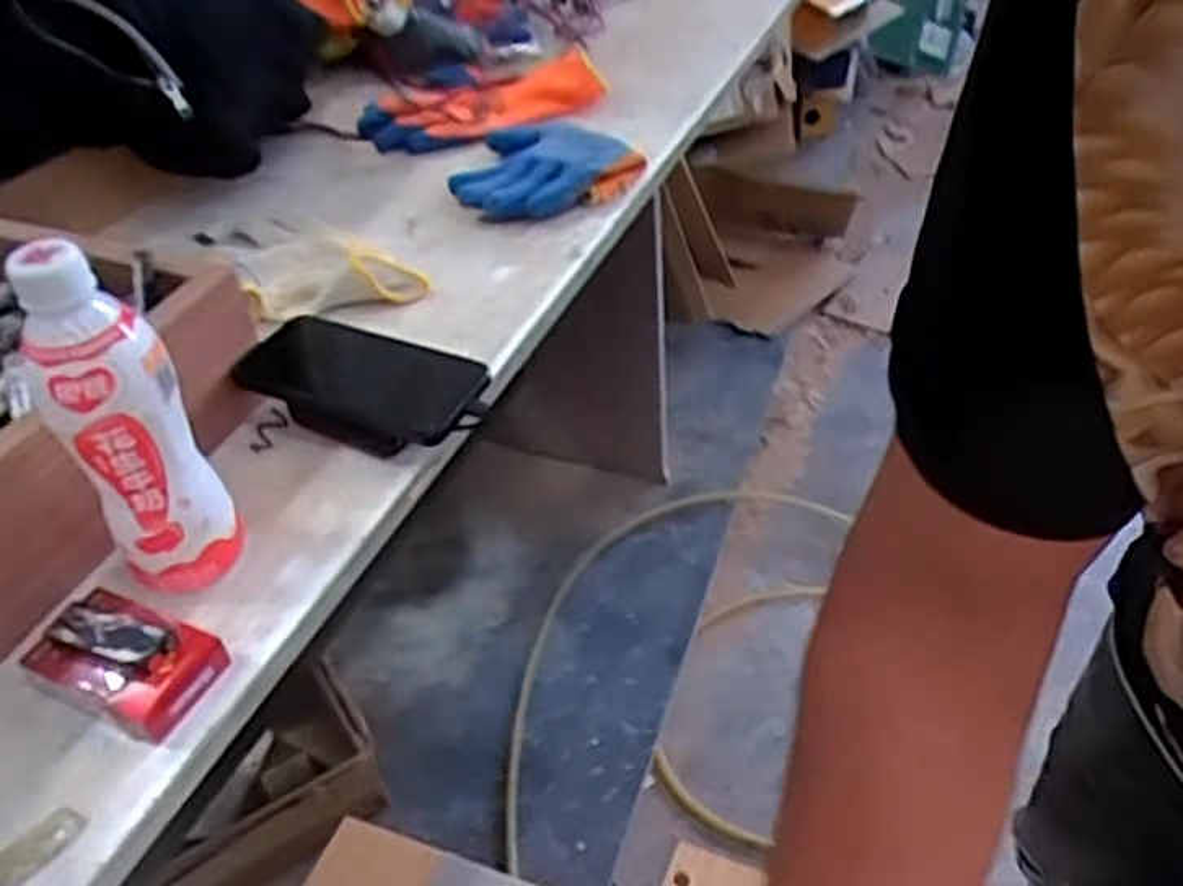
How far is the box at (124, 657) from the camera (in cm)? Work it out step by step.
Edge pixels: (53, 619), (199, 700)
Real size ≈ 8.6 cm
Size in pixels = √((199 - 53)² + (700 - 619)²) = 167 px
Focal length ≈ 1000 px
Distance = focal length × real size / size in pixels = 1000 × 8.6 / 167 = 51.5 cm
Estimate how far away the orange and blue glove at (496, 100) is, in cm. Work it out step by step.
Edge pixels: (361, 136), (599, 73)
Real size ≈ 26.4 cm
Size in pixels = √((599 - 361)² + (136 - 73)²) = 246 px
Distance = focal length × real size / size in pixels = 1000 × 26.4 / 246 = 107.3 cm
